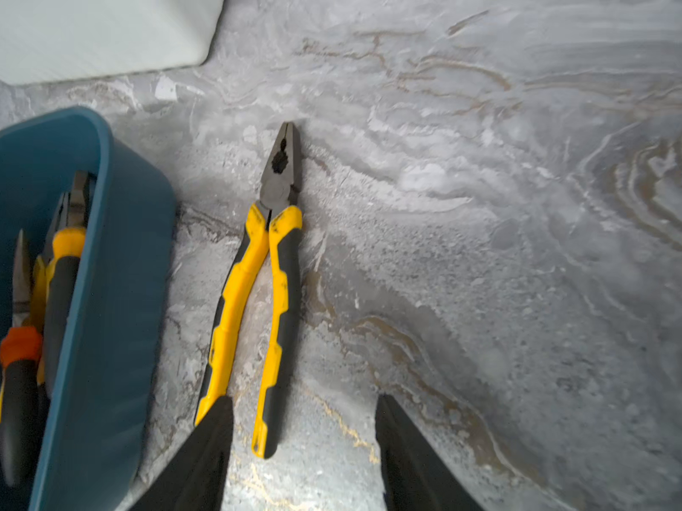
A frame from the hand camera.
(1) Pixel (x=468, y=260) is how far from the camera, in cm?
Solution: 15.0 centimeters or so.
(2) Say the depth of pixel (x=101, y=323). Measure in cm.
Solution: That's 13.6 centimeters.
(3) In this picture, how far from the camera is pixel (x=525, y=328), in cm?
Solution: 13.9 centimeters or so.
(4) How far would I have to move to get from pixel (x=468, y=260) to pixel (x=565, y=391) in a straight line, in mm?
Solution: Around 61 millimeters, point to point.
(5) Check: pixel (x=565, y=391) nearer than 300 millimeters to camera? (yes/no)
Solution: yes
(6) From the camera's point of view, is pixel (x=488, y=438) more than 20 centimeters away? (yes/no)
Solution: no
